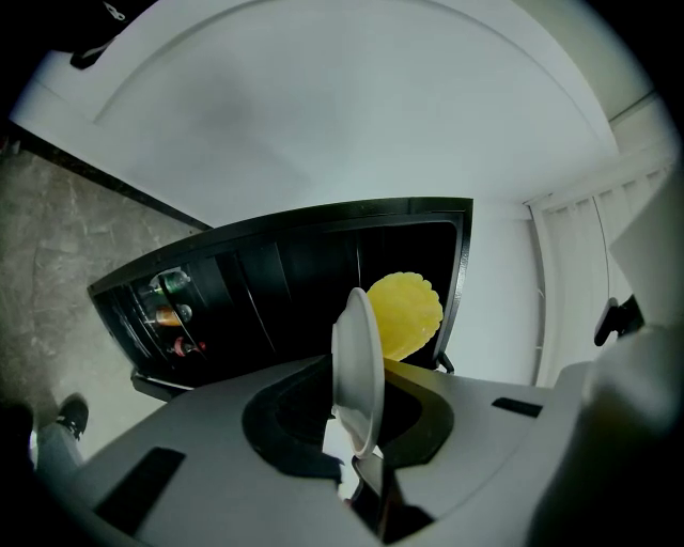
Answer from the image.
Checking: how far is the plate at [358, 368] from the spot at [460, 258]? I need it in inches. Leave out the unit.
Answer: 9.5
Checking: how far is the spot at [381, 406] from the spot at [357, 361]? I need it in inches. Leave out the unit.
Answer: 1.0
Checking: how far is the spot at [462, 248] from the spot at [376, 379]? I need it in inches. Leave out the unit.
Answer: 9.6
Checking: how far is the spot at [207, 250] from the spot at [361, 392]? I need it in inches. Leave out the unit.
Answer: 9.2
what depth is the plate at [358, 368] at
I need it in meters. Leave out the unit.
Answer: 0.079
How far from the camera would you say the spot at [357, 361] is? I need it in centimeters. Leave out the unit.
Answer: 8.1
